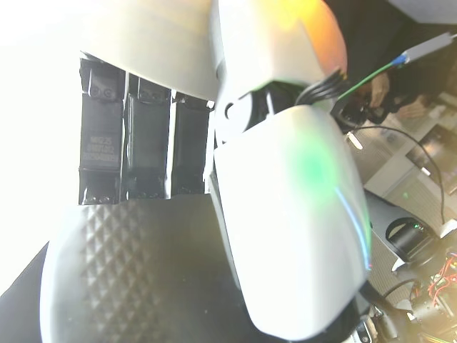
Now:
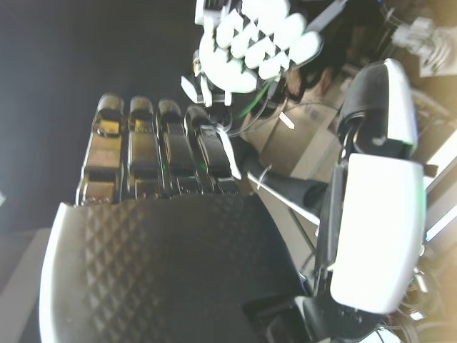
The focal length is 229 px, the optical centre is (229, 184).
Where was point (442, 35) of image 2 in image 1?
out of view
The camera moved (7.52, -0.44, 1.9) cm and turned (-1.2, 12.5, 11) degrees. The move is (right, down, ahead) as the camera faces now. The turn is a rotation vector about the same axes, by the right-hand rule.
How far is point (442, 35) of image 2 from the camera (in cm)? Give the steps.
In image 1: out of view, so can't triangulate
Estimated depth ≈ 69.3 cm
